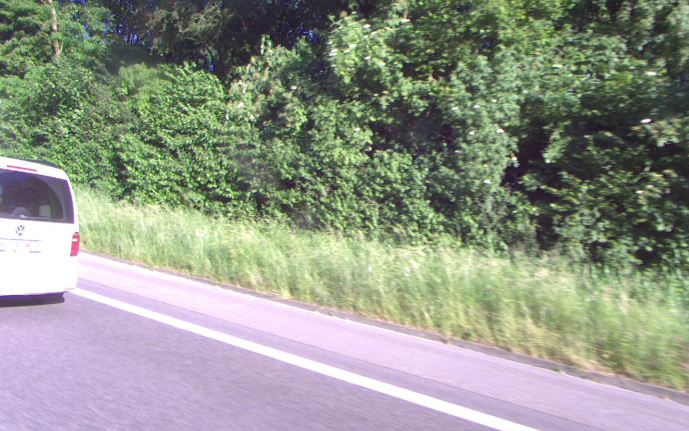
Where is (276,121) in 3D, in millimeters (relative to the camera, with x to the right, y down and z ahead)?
(-2152, -2868, 16508)

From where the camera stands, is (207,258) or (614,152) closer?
(614,152)

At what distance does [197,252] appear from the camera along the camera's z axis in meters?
11.7

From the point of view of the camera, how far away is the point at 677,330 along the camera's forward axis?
7.08 metres

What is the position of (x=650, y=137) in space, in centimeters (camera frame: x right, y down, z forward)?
(616, -150, 1015)

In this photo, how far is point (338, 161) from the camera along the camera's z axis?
13.6 m

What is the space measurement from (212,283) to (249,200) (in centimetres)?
706

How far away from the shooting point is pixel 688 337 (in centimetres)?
760

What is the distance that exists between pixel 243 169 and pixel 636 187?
10657mm

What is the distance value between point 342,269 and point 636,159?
6.17 m

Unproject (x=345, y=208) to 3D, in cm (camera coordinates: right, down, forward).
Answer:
(4, -18, 1340)

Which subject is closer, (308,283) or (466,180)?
(308,283)

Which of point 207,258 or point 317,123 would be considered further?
point 317,123

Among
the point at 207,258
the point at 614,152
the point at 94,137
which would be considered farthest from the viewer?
the point at 94,137

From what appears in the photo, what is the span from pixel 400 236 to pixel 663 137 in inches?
237

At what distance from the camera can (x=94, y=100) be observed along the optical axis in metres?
21.0

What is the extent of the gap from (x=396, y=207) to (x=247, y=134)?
4.97 metres

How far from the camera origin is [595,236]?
1021 cm

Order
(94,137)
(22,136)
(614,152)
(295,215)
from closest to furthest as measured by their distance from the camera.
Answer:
(614,152)
(295,215)
(94,137)
(22,136)

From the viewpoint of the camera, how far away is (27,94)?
24428 millimetres

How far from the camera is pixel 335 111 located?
45.1 ft

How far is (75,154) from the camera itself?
69.1ft

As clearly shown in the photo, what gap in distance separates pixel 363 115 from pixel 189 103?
301 inches
